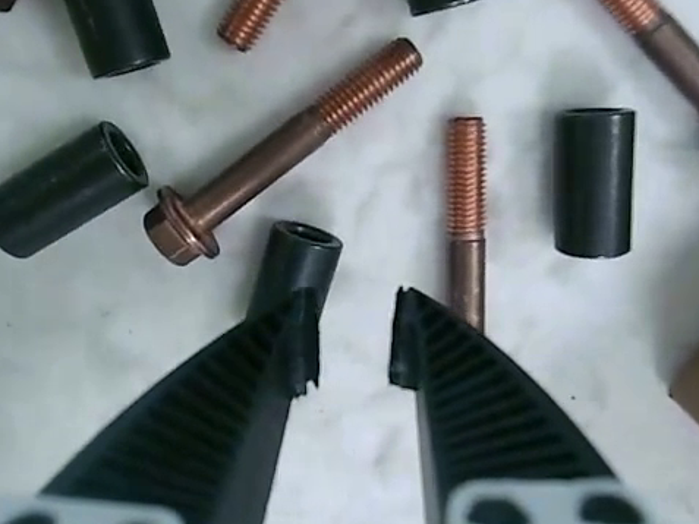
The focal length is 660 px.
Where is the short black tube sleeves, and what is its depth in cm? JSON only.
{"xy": [63, 189], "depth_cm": 14.4}
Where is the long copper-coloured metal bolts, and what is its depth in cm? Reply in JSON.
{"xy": [289, 145], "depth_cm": 15.0}
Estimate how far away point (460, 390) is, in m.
0.103
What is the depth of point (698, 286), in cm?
17.4
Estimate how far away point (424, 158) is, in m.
0.162
